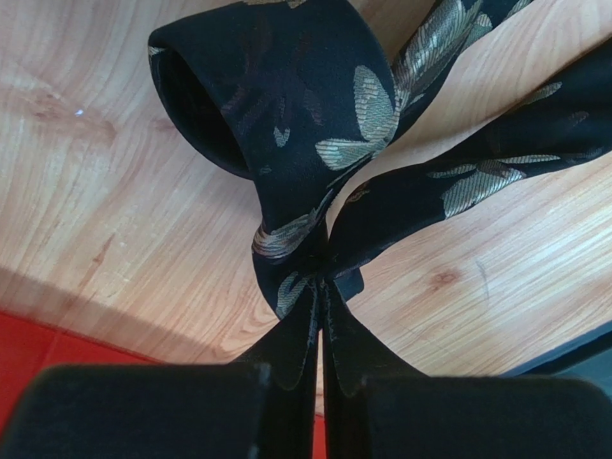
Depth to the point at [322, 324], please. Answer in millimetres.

I'd estimate 101 mm.

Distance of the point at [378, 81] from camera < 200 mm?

Yes.

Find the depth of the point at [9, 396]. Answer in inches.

About 7.0 in.

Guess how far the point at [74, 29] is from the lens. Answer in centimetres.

It's about 11.7 cm away.

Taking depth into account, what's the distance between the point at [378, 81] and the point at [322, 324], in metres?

0.062 m

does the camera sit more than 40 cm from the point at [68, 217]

No.

